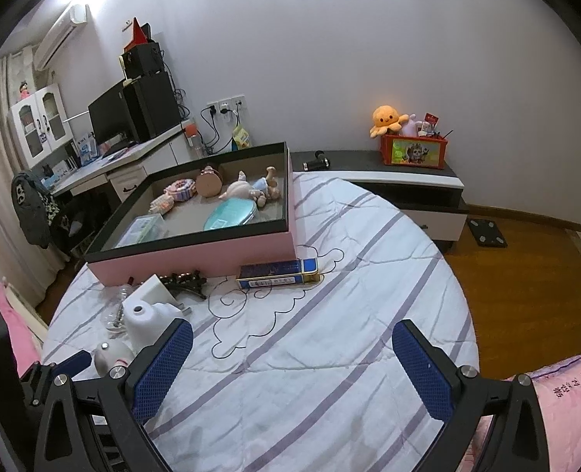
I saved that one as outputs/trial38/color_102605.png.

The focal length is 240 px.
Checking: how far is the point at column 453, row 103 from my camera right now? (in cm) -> About 94.1 cm
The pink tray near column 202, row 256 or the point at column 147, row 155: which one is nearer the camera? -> The pink tray near column 202, row 256
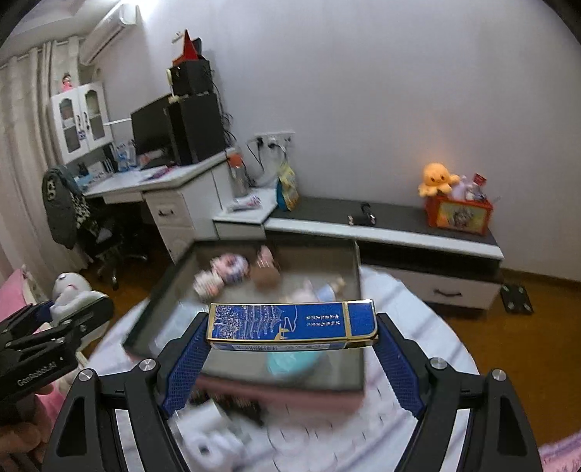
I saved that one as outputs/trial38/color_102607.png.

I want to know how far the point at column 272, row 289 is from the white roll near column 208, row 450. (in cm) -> About 24.8 cm
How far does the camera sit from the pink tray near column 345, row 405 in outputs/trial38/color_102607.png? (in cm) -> About 18.4 cm
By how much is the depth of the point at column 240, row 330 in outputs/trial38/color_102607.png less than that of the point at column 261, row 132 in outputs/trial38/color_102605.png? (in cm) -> 121.2 cm
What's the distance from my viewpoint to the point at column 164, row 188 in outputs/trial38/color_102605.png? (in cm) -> About 41.9 cm
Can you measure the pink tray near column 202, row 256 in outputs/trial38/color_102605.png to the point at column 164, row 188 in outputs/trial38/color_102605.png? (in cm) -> About 27.4 cm
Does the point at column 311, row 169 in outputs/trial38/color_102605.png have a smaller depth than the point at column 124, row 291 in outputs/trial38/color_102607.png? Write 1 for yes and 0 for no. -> 1
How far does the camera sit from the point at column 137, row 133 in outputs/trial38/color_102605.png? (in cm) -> About 103.4 cm
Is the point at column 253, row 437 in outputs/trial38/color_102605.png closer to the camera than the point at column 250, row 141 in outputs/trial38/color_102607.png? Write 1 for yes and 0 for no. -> 1
